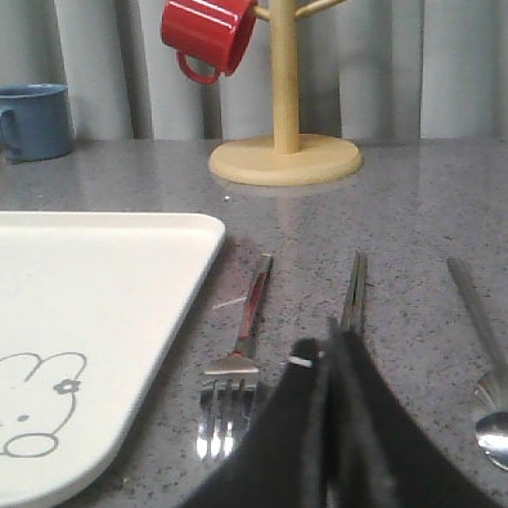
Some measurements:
Input: Tell me whether the jaws would still fall short of the shiny metal handle seen at (458,270) once pushed 40 cm along their axis. Yes or no?
Output: no
Input: Should you shift left or right to be lined up with the shiny metal handle seen at (458,270)?
Output: right
Input: Is the tray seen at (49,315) at a distance of less than 14 cm from the tips of the gripper fingers? Yes or no?
Output: no
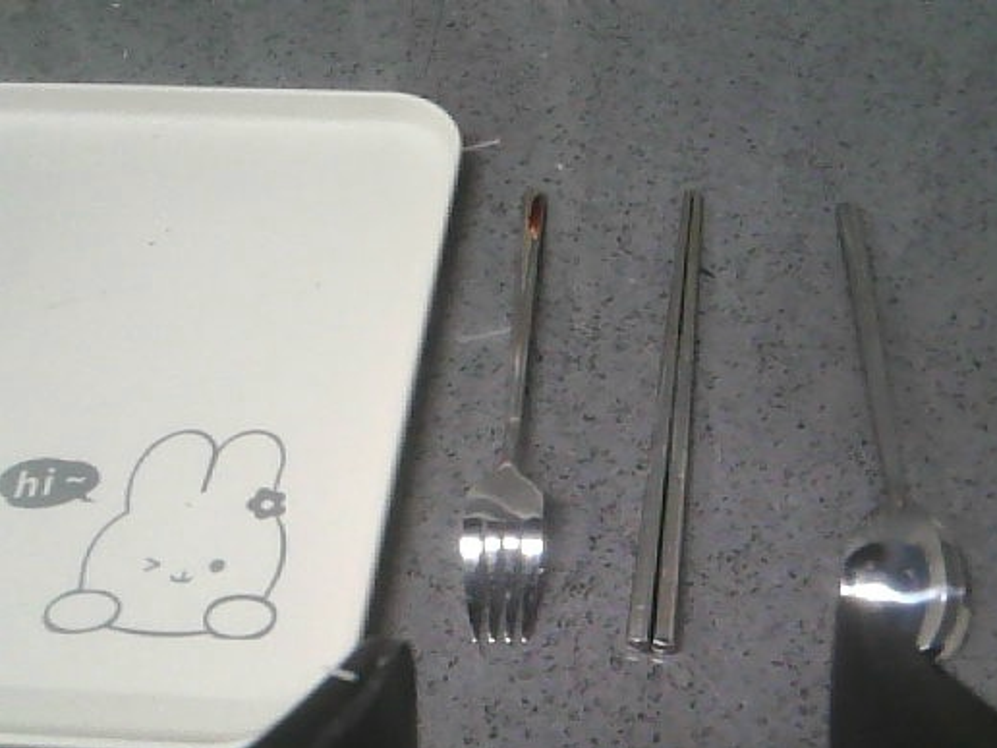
Input: Tell me whether the jaws would still fall short of the spoon once pushed 9 cm along their axis. Yes or no?
Output: yes
Input: Should you shift left or right to be lined up with the fork?
Output: left
Input: Is the shiny metal handle seen at (851,217) at a distance of less than 70 cm from the tips of the gripper fingers? Yes or no?
Output: yes
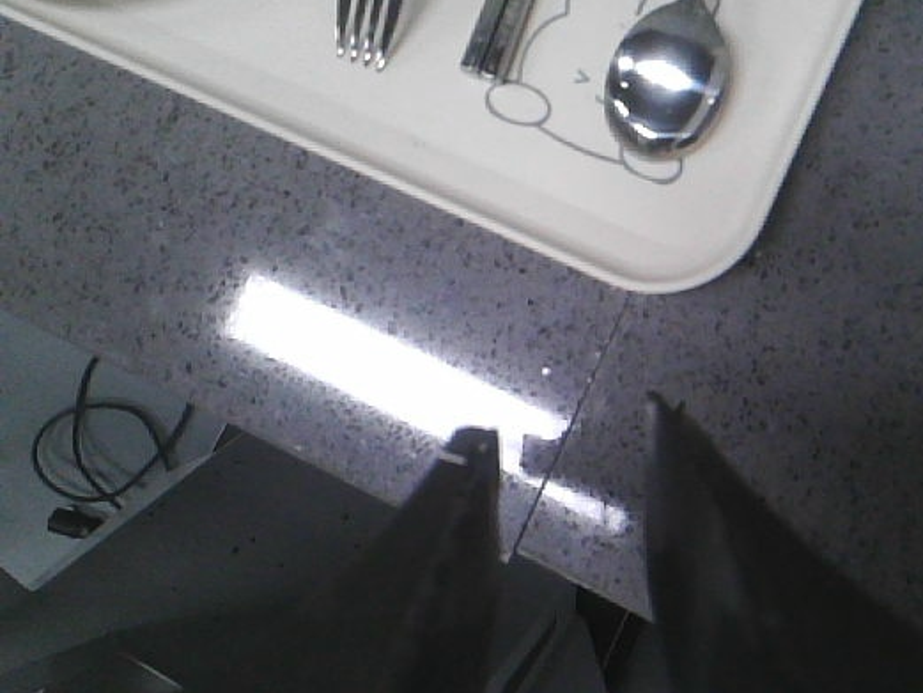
Input: Tell me whether the jaws would still fall short of the spoon once pushed 9.8 cm along their axis. Yes or no?
Output: yes
Input: Should you shift left or right to be lined up with the tray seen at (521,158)?
Output: left
